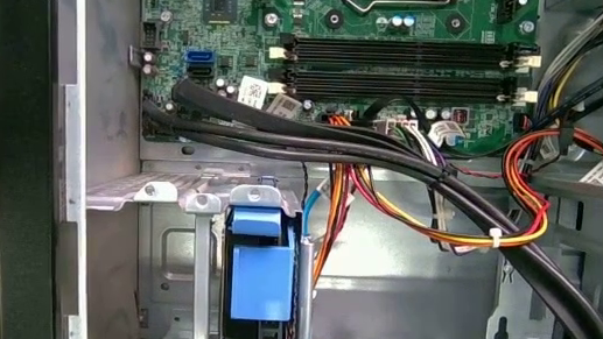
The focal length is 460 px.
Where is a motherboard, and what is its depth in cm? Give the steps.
Location: (308, 12)
Endpoints: (143, 7), (535, 28)
Apparent span = sqrt((535 - 143)^2 + (28 - 7)^2) = 393 px
Physical span: about 24.5 cm
Depth = focal length * physical span / apparent span = 460 * 24.5 / 393 = 28.7 cm
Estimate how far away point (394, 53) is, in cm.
28.6
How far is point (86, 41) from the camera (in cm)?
21.5
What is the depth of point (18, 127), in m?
0.14
